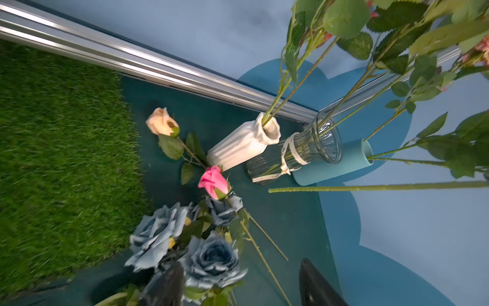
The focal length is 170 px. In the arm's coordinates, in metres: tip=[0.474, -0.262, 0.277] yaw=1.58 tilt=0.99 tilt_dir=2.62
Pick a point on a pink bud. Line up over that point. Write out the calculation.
Pink bud: at (214, 181)
Going straight down, the gripper lands at: (163, 244)
Gap right in the image ≈ 0.071 m
Gap up in the image ≈ 0.087 m
Image right, in the arm's axes = (cos(yaw), sin(yaw)) = (cos(1.58), sin(1.58)) = (-0.009, 1.000)
Image up, in the arm's axes = (-sin(yaw), cos(yaw)) = (-1.000, -0.009)
Move = gap right × image right + gap up × image up = 0.071 × (-0.009, 1.000) + 0.087 × (-1.000, -0.009) = (-0.088, 0.070) m
Target = tip + move = (0.474, -0.262) + (-0.088, 0.070) = (0.386, -0.192) m
Length of the move = √((-0.088)² + 0.070²) = 0.112 m
Already lined up (within 0.02 m)? 0.112 ≥ 0.02, so no
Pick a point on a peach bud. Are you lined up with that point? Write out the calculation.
Peach bud: at (161, 122)
Going straight down, the gripper lands at: (163, 244)
Gap right in the image ≈ -0.016 m
Gap up in the image ≈ 0.184 m
Image right, in the arm's axes = (cos(yaw), sin(yaw)) = (cos(1.58), sin(1.58)) = (-0.009, 1.000)
Image up, in the arm's axes = (-sin(yaw), cos(yaw)) = (-1.000, -0.009)
Move = gap right × image right + gap up × image up = -0.016 × (-0.009, 1.000) + 0.184 × (-1.000, -0.009) = (-0.184, -0.018) m
Target = tip + move = (0.474, -0.262) + (-0.184, -0.018) = (0.290, -0.280) m
Length of the move = √((-0.184)² + (-0.018)²) = 0.185 m
Lined up (within 0.02 m)? 0.185 ≥ 0.02, so no
